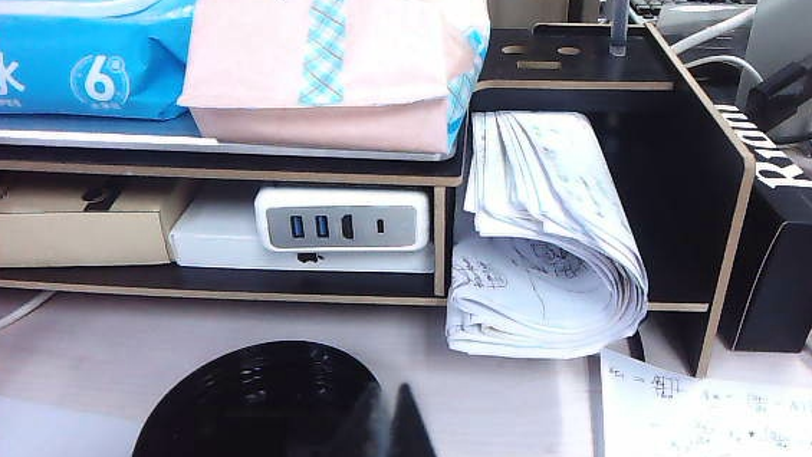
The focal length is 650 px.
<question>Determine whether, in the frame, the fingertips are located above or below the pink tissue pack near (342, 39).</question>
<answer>Below</answer>
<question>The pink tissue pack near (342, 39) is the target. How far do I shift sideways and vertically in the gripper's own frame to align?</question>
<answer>Left 40 millimetres / down 22 millimetres</answer>
